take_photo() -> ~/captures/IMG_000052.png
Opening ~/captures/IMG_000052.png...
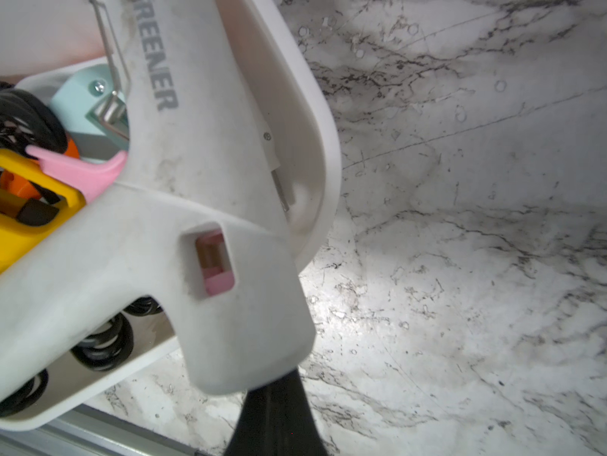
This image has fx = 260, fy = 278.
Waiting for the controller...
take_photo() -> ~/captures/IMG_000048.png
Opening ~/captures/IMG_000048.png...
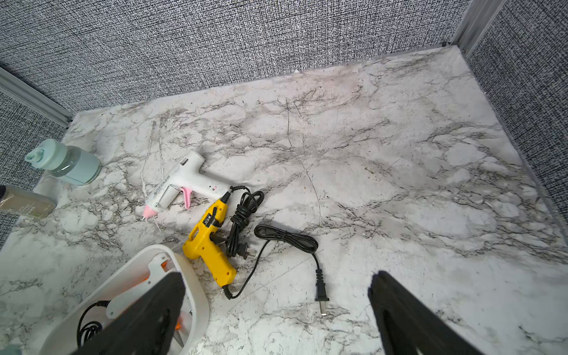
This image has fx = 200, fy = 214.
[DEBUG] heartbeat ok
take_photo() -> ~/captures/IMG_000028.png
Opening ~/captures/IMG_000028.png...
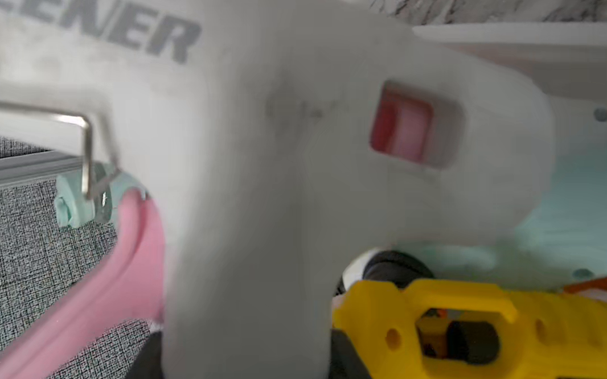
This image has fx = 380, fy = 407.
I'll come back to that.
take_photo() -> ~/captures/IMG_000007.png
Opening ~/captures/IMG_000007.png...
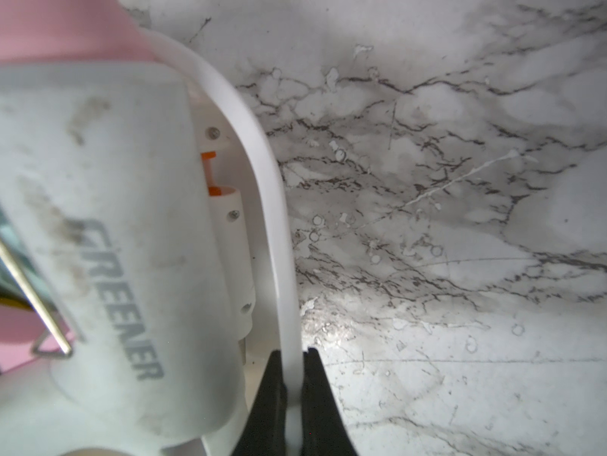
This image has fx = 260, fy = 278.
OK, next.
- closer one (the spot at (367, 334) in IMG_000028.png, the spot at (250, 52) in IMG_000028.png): The spot at (250, 52) in IMG_000028.png.
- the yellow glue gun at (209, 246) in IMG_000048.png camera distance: 35.2 cm.
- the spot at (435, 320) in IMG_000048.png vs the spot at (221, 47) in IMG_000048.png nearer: The spot at (435, 320) in IMG_000048.png.
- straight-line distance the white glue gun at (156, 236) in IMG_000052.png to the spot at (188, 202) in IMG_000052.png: 1.3 cm.
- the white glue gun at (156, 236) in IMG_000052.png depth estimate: 6.6 cm.
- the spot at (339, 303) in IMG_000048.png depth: 29.8 cm.
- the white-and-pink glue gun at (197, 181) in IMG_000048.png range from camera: 41.2 cm.
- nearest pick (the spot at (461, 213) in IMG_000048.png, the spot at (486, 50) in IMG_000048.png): The spot at (461, 213) in IMG_000048.png.
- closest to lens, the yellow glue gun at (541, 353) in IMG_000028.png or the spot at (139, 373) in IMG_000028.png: The spot at (139, 373) in IMG_000028.png.
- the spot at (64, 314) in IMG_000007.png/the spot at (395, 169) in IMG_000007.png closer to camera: The spot at (64, 314) in IMG_000007.png.
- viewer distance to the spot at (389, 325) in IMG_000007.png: 13.6 cm.
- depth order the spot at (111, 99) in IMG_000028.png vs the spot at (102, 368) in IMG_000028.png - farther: The spot at (102, 368) in IMG_000028.png.
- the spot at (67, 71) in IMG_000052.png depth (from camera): 11.0 cm.
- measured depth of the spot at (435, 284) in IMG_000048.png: 28.4 cm.
